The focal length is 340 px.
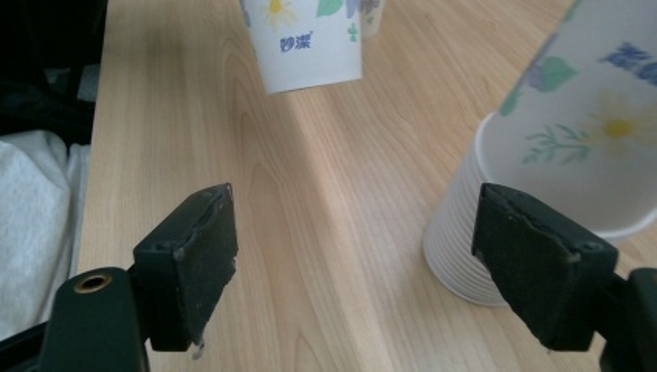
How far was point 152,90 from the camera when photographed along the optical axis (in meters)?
0.306

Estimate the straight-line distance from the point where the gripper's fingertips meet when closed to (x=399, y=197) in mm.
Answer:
138

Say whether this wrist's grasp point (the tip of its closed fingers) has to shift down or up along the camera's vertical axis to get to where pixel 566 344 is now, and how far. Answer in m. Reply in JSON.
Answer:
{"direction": "down", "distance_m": 0.026}

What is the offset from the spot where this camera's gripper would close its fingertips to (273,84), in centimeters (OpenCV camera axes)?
(-3.7, -5.8, 6.1)

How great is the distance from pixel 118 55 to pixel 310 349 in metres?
0.334

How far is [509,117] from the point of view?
0.124 m

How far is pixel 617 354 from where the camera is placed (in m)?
0.061

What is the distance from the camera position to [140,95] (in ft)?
0.993

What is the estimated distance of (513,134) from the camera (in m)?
0.121

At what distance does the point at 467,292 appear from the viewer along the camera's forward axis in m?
0.194

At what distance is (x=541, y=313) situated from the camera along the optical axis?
0.233ft

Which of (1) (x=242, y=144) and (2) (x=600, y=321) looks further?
(1) (x=242, y=144)

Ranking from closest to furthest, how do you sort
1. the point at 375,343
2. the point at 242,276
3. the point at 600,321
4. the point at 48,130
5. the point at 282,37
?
1. the point at 600,321
2. the point at 282,37
3. the point at 375,343
4. the point at 242,276
5. the point at 48,130

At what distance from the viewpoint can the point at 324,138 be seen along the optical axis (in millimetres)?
275

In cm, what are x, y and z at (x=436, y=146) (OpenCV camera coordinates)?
(8.7, -3.1, 27.1)

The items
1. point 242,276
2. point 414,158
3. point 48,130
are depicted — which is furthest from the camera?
point 48,130

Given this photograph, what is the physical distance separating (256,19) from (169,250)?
135 millimetres

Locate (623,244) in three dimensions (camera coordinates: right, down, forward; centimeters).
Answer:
(19.7, 3.9, 22.3)

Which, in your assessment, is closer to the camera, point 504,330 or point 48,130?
point 504,330

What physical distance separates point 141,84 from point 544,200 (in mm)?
331

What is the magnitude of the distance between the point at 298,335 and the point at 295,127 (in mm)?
161

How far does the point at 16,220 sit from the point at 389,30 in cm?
35.6

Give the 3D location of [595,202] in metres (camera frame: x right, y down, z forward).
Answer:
(0.090, 0.006, 0.112)

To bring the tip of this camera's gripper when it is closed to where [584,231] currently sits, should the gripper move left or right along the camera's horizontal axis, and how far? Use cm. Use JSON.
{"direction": "right", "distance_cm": 4.4}

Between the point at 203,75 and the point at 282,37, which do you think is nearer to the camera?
the point at 282,37

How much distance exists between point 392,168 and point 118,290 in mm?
218

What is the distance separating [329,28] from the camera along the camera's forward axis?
0.156 m
